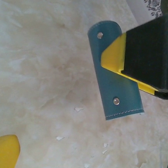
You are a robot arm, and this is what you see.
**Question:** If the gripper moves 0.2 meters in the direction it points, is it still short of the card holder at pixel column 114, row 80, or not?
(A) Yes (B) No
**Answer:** B

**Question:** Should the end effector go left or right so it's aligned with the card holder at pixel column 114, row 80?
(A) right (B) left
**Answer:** A

